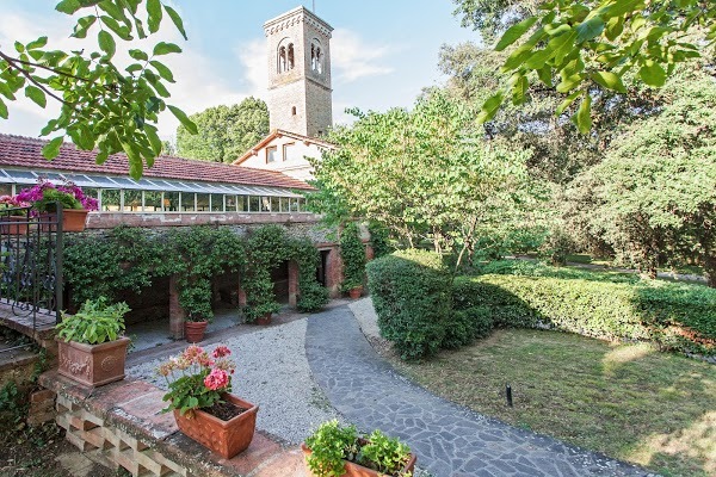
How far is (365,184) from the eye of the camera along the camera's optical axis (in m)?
9.23

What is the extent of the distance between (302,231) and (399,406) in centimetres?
934

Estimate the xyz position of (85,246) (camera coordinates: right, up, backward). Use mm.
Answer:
(-5829, -166, -7809)

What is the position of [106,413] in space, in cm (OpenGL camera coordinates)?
(-200, -139, -291)

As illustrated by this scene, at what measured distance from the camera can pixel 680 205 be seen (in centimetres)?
1092

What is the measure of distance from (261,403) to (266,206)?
27.4 feet

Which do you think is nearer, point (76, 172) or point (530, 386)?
point (530, 386)

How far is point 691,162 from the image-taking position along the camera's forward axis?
11.0 metres

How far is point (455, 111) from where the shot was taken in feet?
28.6

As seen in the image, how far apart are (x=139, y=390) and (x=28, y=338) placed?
1.46 m

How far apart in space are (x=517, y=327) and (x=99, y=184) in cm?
1179

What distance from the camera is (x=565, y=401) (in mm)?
5996

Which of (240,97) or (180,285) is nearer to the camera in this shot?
(180,285)

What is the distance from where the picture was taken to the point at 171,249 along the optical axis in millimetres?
9367

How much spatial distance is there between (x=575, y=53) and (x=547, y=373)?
7.26 meters

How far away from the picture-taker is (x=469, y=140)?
354 inches

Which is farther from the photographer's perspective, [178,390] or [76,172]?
[76,172]

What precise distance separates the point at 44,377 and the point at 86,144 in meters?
2.63

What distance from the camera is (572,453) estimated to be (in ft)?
15.1

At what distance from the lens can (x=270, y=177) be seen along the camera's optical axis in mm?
16078

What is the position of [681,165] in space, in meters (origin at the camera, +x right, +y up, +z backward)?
(10.01, 2.27, -11.29)

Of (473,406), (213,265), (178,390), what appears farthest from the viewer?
(213,265)

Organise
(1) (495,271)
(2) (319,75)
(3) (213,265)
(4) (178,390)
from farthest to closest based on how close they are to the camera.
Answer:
(2) (319,75) → (1) (495,271) → (3) (213,265) → (4) (178,390)
